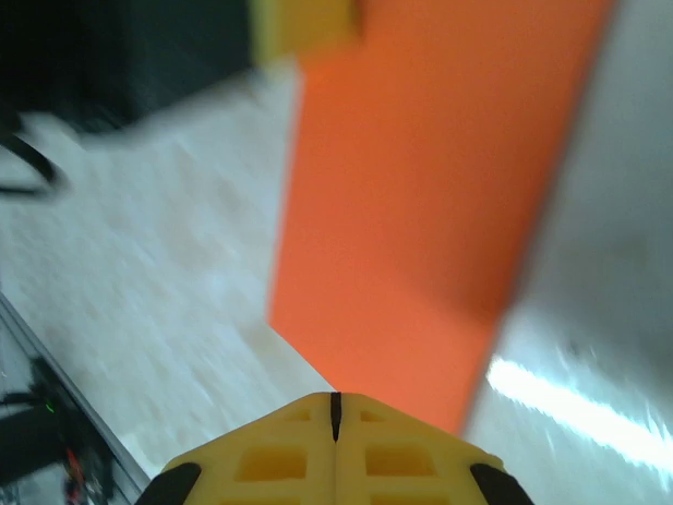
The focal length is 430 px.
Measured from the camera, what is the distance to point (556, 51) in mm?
101

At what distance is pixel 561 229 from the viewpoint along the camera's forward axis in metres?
0.106

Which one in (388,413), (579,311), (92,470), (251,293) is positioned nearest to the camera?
(388,413)

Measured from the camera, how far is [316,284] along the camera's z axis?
0.165 m

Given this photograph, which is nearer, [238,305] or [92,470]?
[238,305]

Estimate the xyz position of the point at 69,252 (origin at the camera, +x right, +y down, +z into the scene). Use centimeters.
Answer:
(-22.5, 0.0, 35.8)

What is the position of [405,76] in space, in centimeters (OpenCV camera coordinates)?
(2.0, -5.2, 12.8)

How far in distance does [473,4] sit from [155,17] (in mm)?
81

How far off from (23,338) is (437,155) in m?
0.596

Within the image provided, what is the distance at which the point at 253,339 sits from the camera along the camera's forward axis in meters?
0.199

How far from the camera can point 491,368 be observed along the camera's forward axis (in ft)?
0.404

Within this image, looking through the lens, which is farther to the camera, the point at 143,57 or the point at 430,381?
the point at 430,381

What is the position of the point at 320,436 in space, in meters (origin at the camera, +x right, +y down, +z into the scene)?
(-0.003, 0.031, 0.071)

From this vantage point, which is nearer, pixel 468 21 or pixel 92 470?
pixel 468 21

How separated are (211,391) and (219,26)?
18.6cm

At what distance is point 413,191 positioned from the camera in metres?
0.131

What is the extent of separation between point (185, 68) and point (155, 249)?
164mm

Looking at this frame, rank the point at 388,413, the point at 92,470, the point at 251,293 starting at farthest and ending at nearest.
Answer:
the point at 92,470
the point at 251,293
the point at 388,413

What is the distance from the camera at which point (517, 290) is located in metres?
0.115

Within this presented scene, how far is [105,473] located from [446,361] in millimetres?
363

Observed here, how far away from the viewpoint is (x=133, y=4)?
0.338ft

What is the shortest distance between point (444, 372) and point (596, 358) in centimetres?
4.3

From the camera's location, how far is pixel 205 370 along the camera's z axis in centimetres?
23.4
